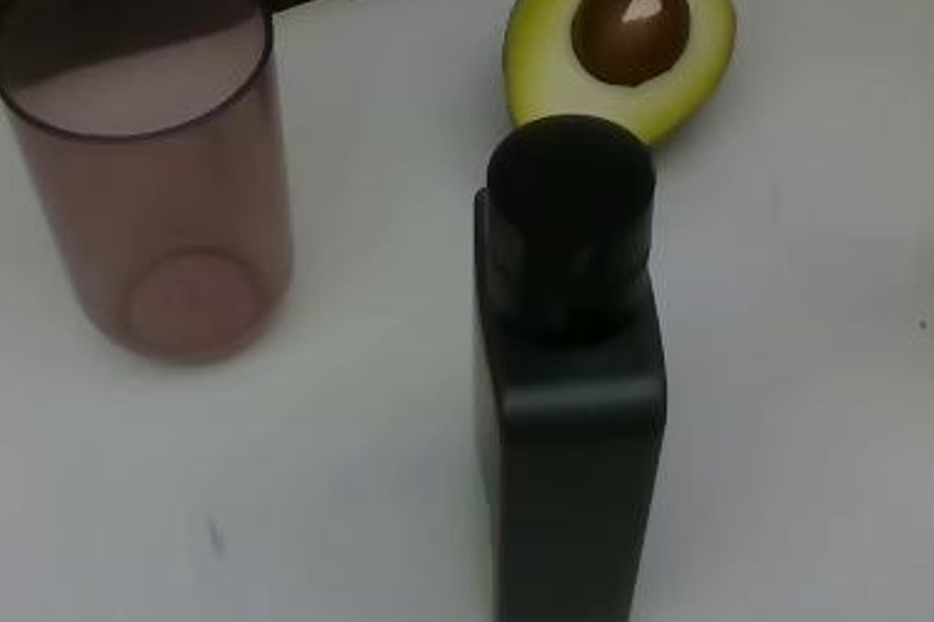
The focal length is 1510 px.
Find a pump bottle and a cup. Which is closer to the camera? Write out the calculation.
Pump bottle: pixel (568, 380), depth ≈ 29.4 cm
Cup: pixel (146, 156), depth ≈ 34.7 cm
Compare the depths: 29.4 < 34.7
Closer to the camera: pump bottle
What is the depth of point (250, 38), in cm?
36.3
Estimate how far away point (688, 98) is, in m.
0.455
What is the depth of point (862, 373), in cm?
42.9
